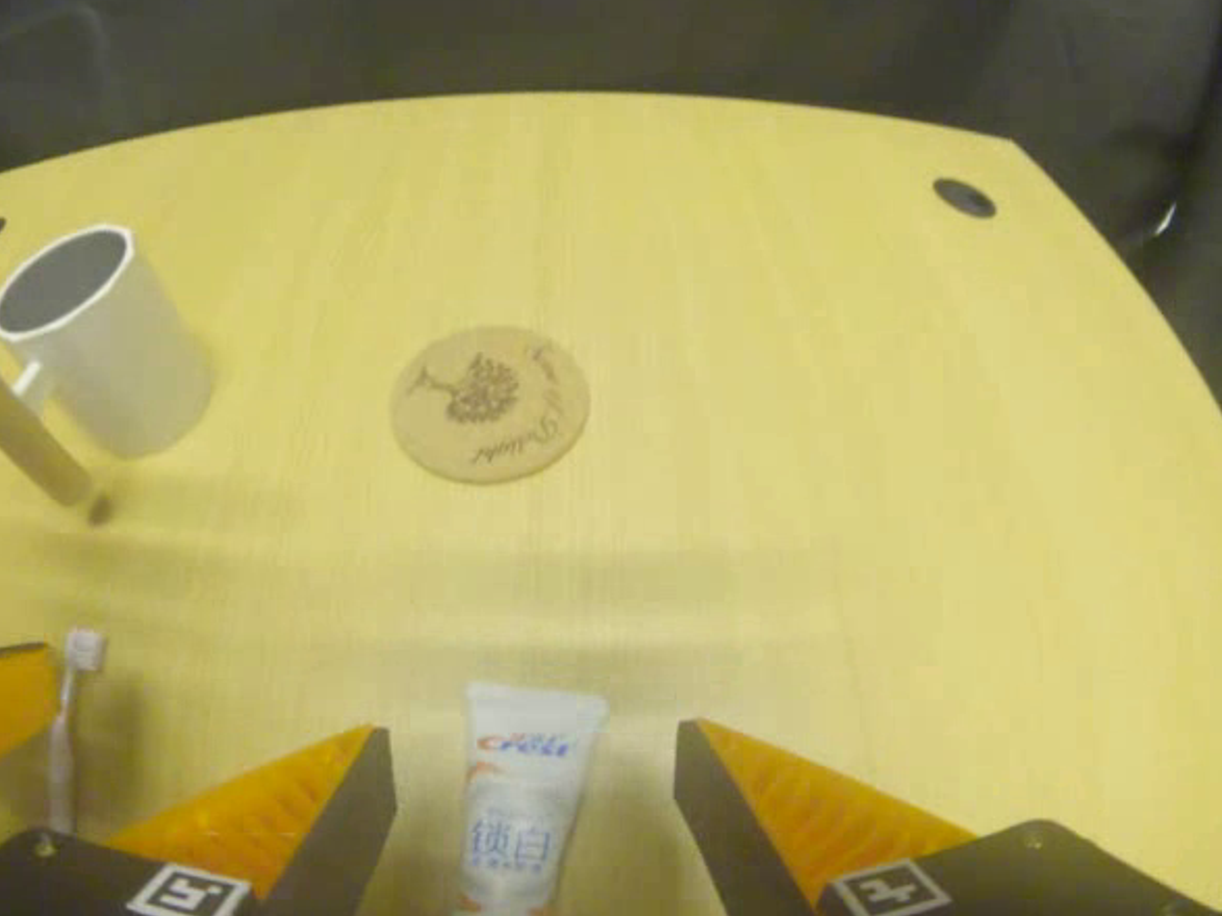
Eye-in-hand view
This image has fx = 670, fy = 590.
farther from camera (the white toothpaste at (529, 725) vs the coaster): the coaster
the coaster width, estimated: 95 mm
